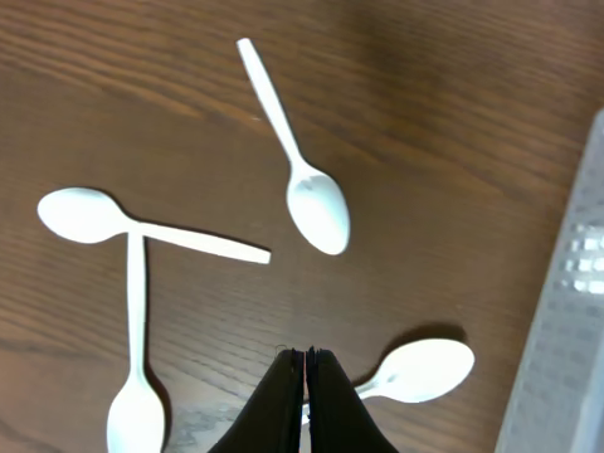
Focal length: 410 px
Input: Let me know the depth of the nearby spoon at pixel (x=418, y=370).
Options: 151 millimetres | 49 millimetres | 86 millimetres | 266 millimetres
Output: 266 millimetres
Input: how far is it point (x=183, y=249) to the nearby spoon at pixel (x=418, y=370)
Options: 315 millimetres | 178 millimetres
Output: 178 millimetres
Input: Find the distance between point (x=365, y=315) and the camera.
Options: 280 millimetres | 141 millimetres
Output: 280 millimetres
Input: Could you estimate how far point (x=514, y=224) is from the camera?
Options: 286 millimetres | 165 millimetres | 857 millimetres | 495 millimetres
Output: 286 millimetres
